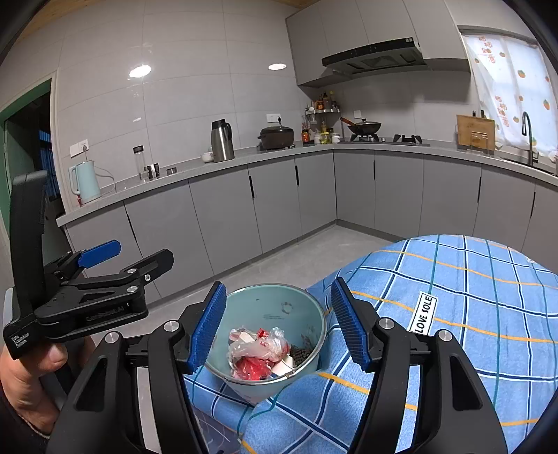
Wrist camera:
Q1. What distance is the surface at (x=222, y=186) from the camera at?
A1. 1.3 m

Q2. The surface at (x=260, y=266) is less than 0.8 m from camera, true?
A2. no

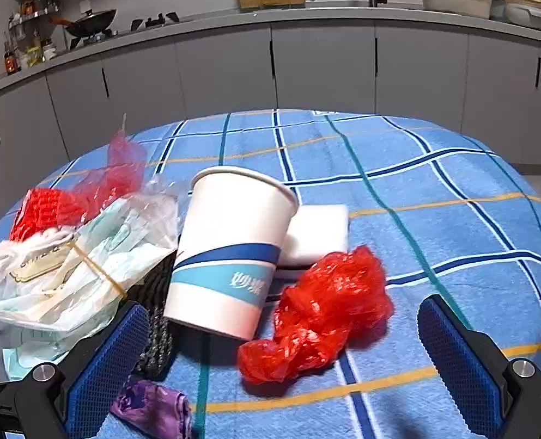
Q3. What distance is the surface at (x=540, y=277) from the camera at?
A3. 0.2 m

Q4. The surface at (x=491, y=142) is less than 0.57 m from camera, true?
A4. no

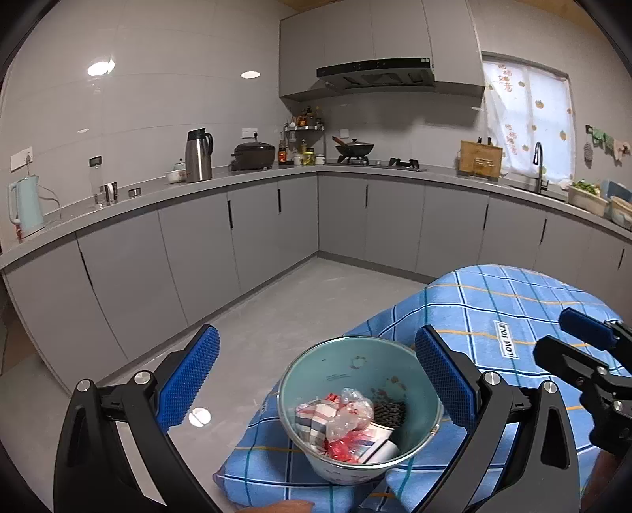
Q5. What distance is the surface at (x=183, y=240) from the camera at?
A5. 1.0 m

Q6. The surface at (x=524, y=263) is less than 0.9 m from camera, true?
A6. no

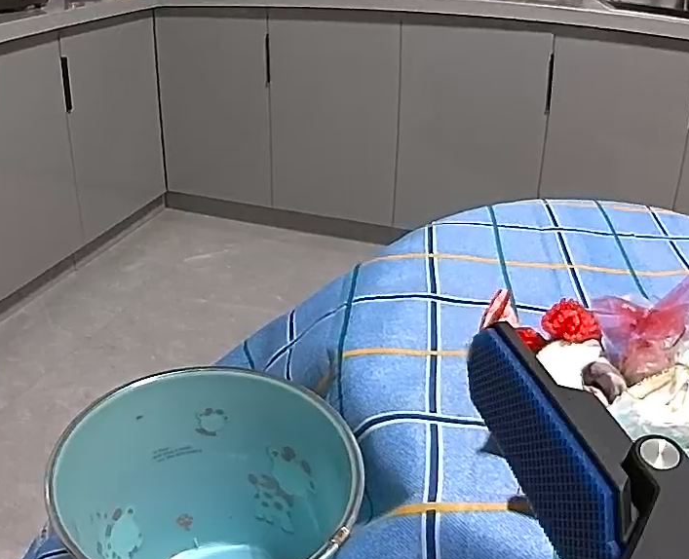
Q7. What distance is the surface at (x=225, y=107) from the camera at?
A7. 1.8 m

Q8. The surface at (x=565, y=451) is less than 0.04 m from camera, true?
A8. no

